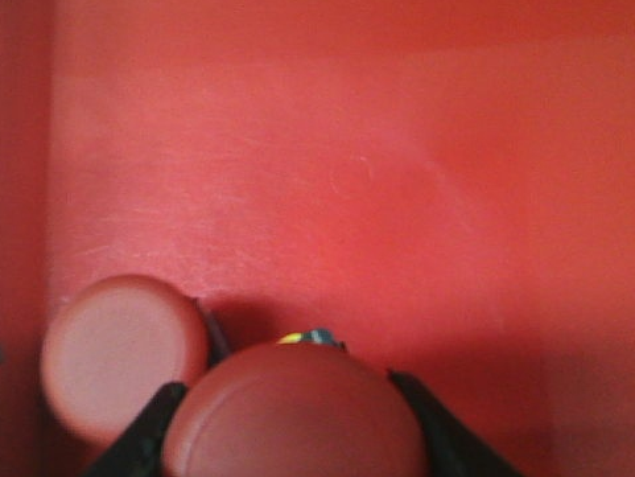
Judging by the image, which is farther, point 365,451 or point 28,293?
point 28,293

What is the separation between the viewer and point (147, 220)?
0.236 metres

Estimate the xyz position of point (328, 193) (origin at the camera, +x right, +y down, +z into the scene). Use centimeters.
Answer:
(0.4, -1.6, 23.6)

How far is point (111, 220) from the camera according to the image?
23.6cm

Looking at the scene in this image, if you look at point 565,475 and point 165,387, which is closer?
point 165,387

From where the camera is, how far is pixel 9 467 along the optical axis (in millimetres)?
192

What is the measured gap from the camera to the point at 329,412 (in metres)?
0.088

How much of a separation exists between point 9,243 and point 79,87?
6.9 cm

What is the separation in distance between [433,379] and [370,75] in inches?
4.48

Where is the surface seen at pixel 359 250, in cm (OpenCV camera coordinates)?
(1.5, 0.4, 23.0)

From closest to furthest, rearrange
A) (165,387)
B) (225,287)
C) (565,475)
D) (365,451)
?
(365,451), (165,387), (565,475), (225,287)

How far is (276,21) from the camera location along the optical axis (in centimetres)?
25.4

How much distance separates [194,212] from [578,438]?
0.489ft

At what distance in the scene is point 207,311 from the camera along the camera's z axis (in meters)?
0.222

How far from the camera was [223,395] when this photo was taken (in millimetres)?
90

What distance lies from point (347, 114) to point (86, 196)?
0.102 meters

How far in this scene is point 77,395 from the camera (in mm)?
147

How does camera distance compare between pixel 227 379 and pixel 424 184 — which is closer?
pixel 227 379

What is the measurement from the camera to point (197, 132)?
0.244m

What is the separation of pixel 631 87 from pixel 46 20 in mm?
224

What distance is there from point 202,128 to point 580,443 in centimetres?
16.9

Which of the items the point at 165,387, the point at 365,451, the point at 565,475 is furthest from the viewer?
the point at 565,475

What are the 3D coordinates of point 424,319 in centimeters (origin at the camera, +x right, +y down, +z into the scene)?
(3.7, 2.8, 22.3)
